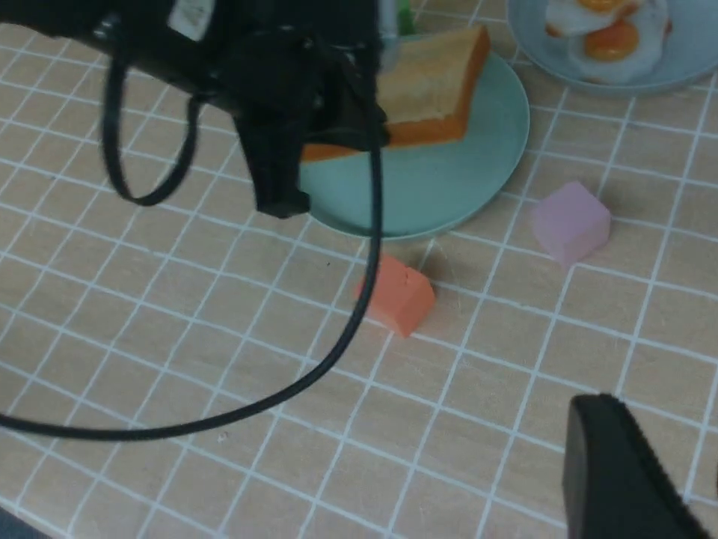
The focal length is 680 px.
The mint-green plate seen at x=445, y=180 and the orange cube seen at x=396, y=294 sit about 11.3 centimetres from each other.
The width across the orange cube seen at x=396, y=294 works out to 4.2 centimetres.
Seen from the camera, the pink cube seen at x=570, y=220 lies at a depth of 41.5 centimetres.
